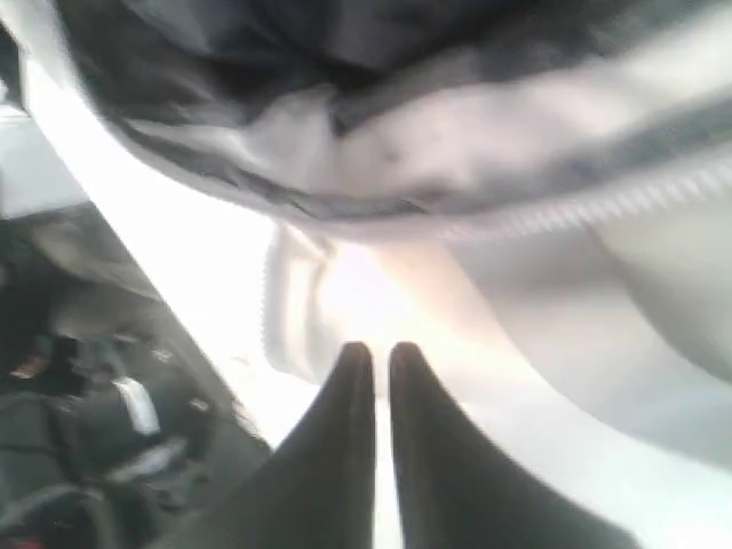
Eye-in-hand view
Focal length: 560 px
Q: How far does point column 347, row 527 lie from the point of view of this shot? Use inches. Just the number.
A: 2.7
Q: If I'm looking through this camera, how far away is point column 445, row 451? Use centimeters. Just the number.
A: 7.7
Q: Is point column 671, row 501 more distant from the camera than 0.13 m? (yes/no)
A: yes
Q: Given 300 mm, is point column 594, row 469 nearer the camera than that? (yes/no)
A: yes
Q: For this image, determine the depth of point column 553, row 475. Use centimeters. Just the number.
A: 20.5
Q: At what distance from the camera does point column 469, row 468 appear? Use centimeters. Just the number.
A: 7.2
